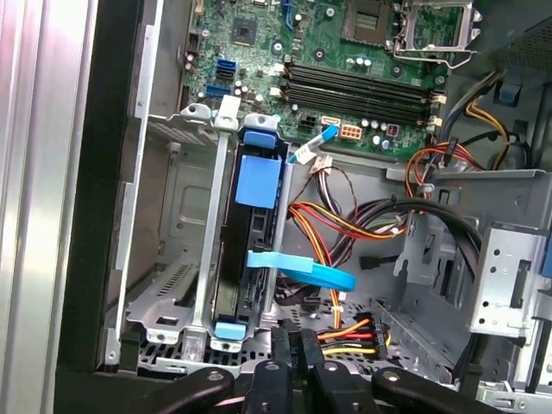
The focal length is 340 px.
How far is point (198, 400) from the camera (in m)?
0.093
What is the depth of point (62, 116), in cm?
32.4
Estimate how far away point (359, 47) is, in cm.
31.6
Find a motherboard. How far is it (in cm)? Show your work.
Location: (311, 64)
Opposite edges: (185, 59), (444, 84)
Apparent size = √((444 − 185)² + (84 − 59)²) = 260 px
Real size ≈ 24.2 cm
Depth = focal length × real size / apparent size = 340 × 24.2 / 260 = 31.6 cm
